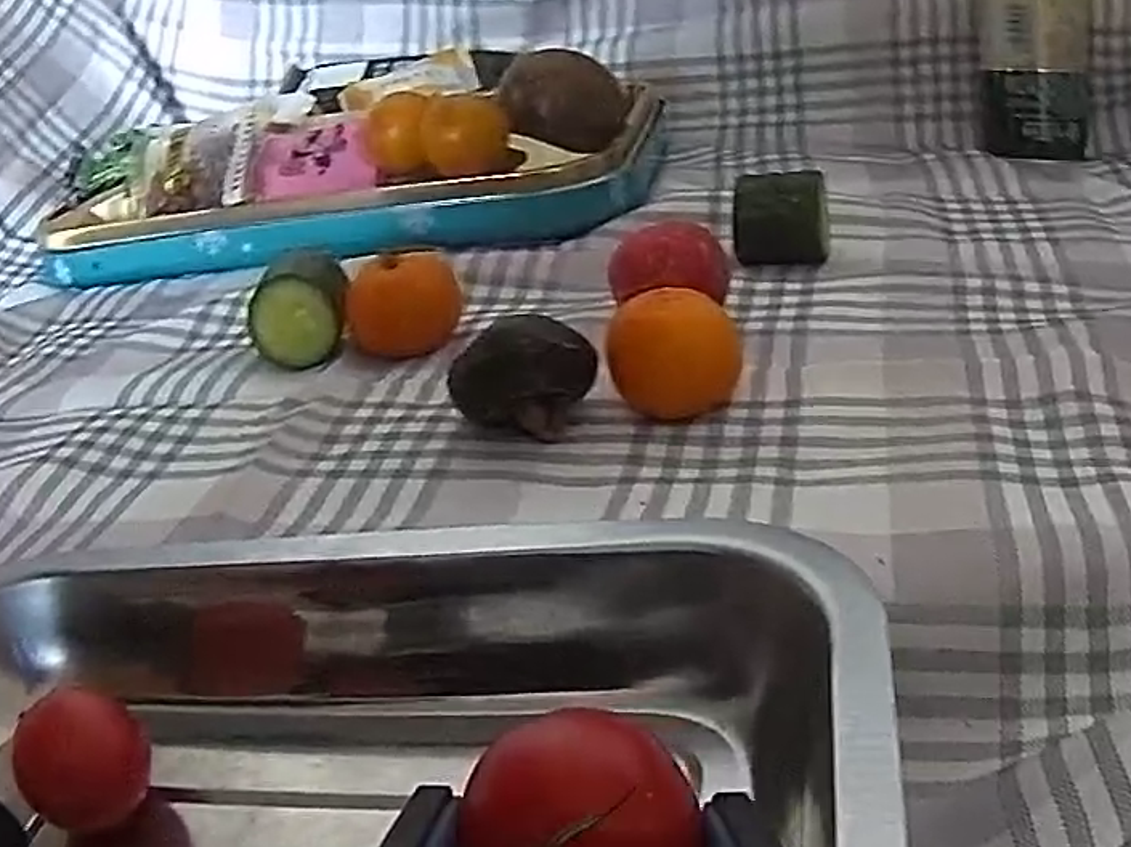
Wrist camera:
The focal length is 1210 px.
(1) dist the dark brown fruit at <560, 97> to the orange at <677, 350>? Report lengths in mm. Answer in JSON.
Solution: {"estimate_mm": 232}
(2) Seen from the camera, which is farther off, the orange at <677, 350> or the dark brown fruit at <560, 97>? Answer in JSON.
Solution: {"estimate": "dark brown fruit"}
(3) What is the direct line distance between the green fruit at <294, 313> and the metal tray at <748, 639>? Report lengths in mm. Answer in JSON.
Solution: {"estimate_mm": 232}
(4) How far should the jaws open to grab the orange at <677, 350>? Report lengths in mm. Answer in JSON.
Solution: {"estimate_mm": 40}
